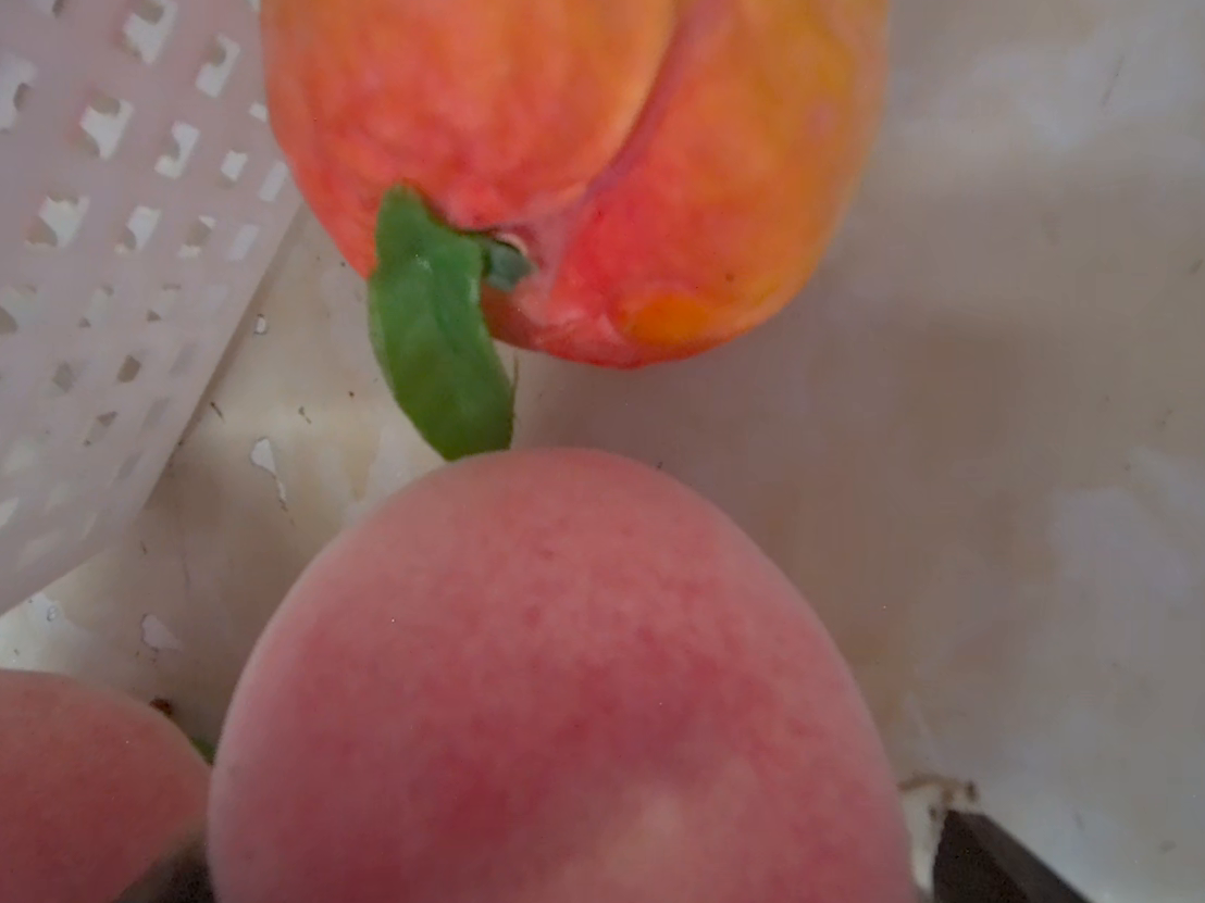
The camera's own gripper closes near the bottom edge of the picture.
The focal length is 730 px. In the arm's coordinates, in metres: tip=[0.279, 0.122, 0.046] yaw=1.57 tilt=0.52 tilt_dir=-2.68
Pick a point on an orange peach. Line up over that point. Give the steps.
Orange peach: pixel (576, 13)
Spot straight below the gripper: (590, 868)
Gap right in the image ≈ 0.006 m
Gap up in the image ≈ 0.085 m
Image right, in the arm's axes = (cos(yaw), sin(yaw)) = (cos(1.57), sin(1.57)) = (0.001, 1.000)
Image up, in the arm's axes = (-sin(yaw), cos(yaw)) = (-1.000, 0.001)
Move = gap right * image right + gap up * image up = 0.006 * (0.001, 1.000) + 0.085 * (-1.000, 0.001) = (-0.085, 0.006) m
Goal = tip + move = (0.279, 0.122) + (-0.085, 0.006) = (0.194, 0.128) m
Distance to move = sqrt((-0.085)^2 + 0.006^2) = 0.085 m
Already lined up (within 0.02 m)? 0.085 >= 0.02, so no
